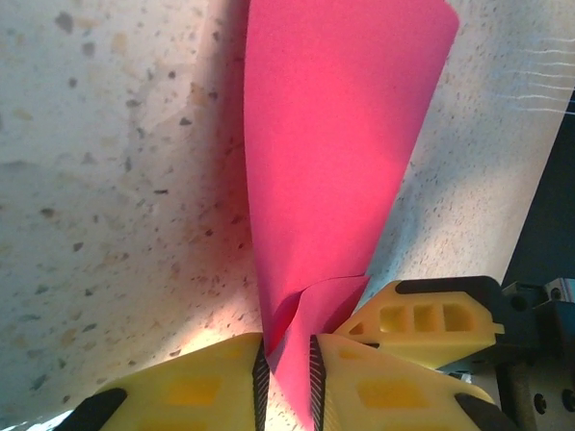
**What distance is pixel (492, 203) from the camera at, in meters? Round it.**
approximately 0.35 m

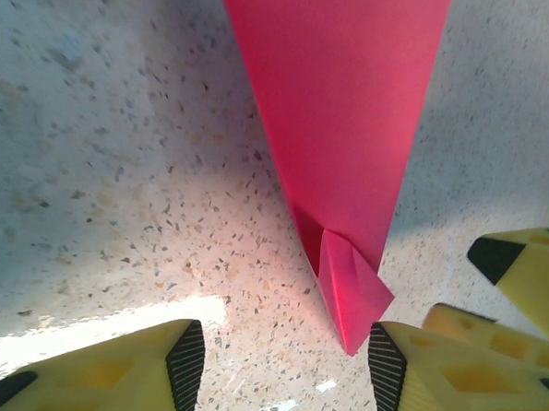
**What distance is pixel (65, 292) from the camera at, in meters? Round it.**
approximately 0.11 m

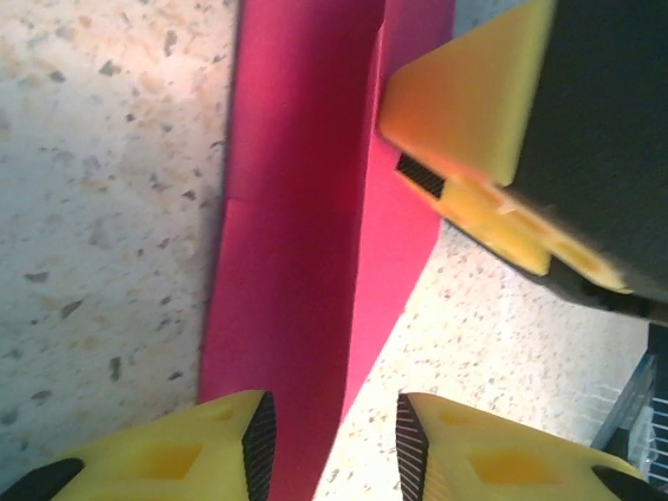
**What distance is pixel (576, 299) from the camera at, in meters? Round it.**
approximately 0.14 m

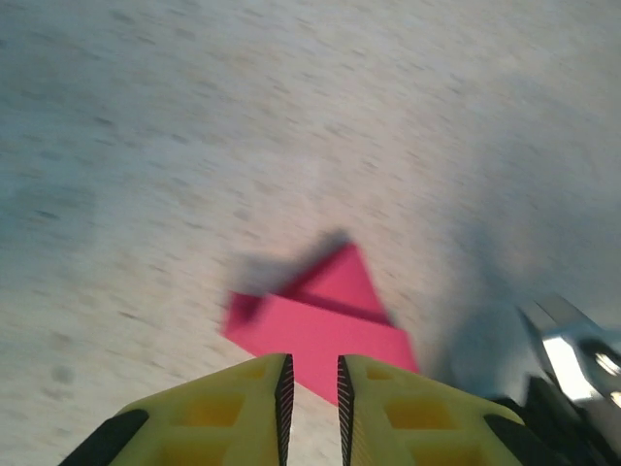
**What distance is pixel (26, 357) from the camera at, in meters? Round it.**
approximately 0.12 m

